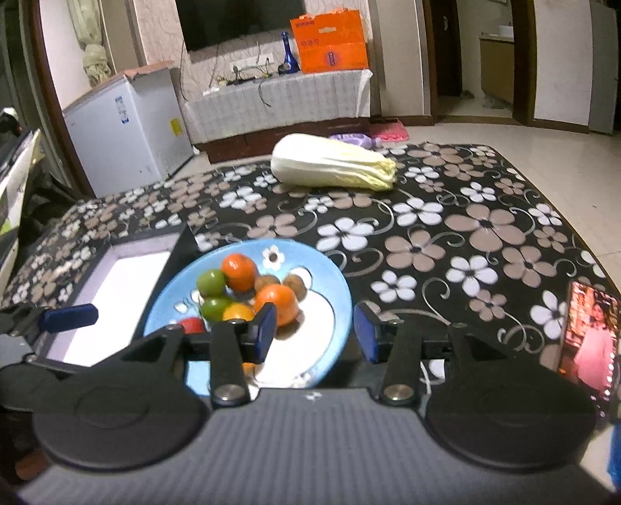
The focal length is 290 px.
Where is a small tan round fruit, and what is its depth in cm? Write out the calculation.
Pixel: (292, 281)
Endpoints: (287, 275), (305, 295)
Apparent size = √((305 − 287)² + (295 − 275)²) = 27 px
Real size ≈ 2.7 cm
Depth = focal length × real size ÷ apparent size = 290 × 2.7 ÷ 27 = 29.0 cm
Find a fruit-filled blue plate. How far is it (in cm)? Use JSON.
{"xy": [305, 349], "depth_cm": 23.3}
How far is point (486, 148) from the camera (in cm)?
51.8
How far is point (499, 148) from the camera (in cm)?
157.2
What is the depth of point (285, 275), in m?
0.309
